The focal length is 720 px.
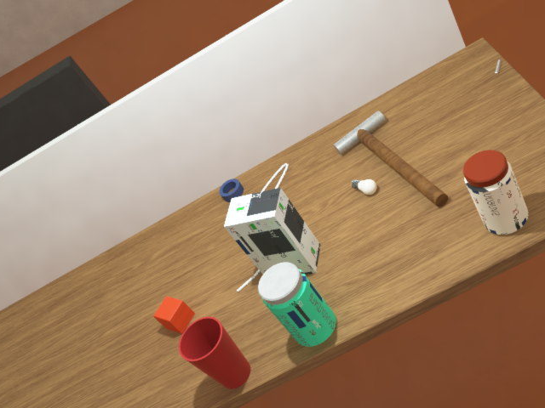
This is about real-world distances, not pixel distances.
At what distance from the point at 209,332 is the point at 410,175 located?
1.432ft

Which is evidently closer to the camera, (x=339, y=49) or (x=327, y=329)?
(x=327, y=329)

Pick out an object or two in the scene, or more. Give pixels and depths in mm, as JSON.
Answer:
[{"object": "jar", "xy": [495, 192], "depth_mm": 1042}, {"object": "cube", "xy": [174, 314], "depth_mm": 1283}, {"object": "bulb", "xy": [364, 186], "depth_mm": 1292}, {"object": "box", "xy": [272, 231], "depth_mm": 1178}]

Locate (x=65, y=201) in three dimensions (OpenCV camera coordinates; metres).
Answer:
(-0.501, -0.005, 1.750)

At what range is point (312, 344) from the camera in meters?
1.14

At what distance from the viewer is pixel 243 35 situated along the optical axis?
5.182 feet

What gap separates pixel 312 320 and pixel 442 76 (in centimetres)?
60.8

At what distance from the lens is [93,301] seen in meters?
1.49

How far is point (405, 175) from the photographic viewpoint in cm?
126.7

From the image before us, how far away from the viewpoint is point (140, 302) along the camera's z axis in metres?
1.42

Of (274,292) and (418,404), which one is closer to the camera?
(274,292)

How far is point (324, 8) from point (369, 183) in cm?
49.0

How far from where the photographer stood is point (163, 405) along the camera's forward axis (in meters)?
1.21

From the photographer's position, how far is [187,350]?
3.728 feet

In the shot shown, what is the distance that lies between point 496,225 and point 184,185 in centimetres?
89.6

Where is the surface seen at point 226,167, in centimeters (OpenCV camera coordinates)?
(-11.5, -8.9, 178.8)

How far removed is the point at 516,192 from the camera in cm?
106.3
